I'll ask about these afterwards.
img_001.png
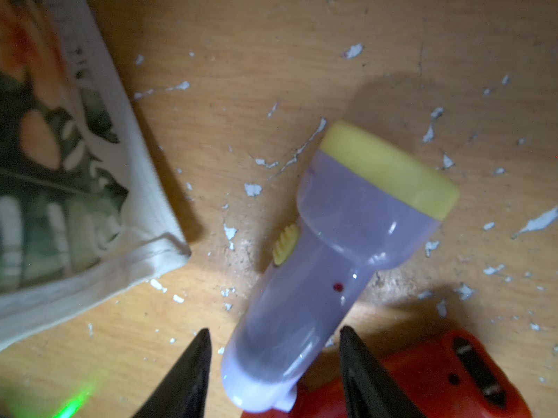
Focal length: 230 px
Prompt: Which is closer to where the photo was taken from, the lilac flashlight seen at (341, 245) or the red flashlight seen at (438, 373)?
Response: lilac flashlight

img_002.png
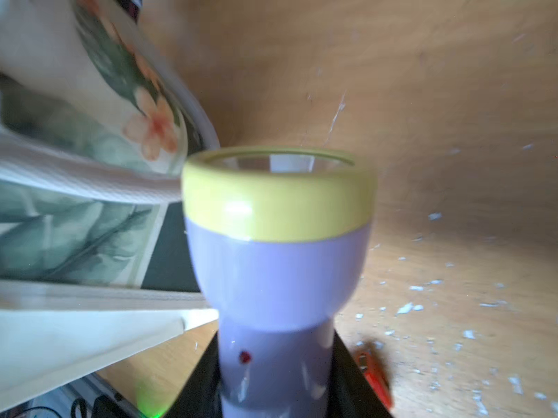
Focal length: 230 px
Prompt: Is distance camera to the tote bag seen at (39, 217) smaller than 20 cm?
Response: yes

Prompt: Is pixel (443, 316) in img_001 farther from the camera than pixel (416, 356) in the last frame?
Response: no

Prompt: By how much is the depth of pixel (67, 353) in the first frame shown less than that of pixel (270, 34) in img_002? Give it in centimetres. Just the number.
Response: 16.1

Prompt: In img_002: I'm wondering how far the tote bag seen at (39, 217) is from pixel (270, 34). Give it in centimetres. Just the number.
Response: 32.7

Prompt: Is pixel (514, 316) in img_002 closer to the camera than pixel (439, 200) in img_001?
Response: no

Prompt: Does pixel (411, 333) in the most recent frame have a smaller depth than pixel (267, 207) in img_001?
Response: no

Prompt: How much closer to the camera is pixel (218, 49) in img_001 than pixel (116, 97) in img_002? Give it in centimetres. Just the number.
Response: 3.3

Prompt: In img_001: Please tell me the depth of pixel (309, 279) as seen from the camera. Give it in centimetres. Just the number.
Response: 8.3

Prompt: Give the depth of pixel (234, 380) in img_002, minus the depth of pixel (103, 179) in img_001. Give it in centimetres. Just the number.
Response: -3.2

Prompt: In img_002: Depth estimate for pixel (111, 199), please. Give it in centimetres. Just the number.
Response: 11.8

